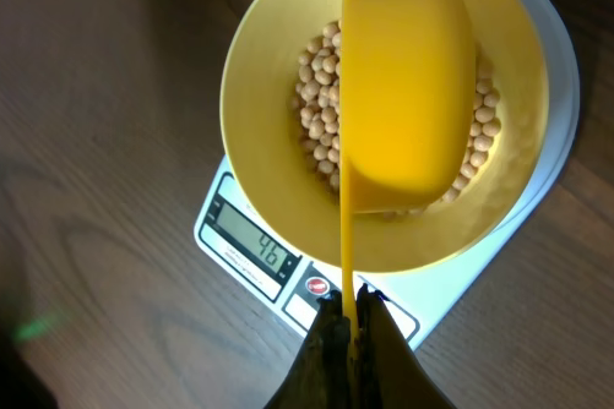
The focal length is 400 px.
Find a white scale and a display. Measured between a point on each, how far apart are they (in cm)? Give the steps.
White scale: pixel (288, 279), depth: about 23.6 cm
Display: pixel (255, 241), depth: about 24.3 cm
Gap in the image plane: about 3.0 cm
Depth gap = 24.3 - 23.6 = 0.7 cm
Total distance = sqrt(gap in the image plane^2 + depth gap^2) = sqrt(3.0^2 + 0.7^2) = 3.1 cm
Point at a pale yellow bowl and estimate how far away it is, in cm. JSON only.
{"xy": [402, 244], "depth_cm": 15.8}
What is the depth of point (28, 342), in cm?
36.4
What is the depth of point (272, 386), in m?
0.272
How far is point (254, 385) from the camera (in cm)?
27.7
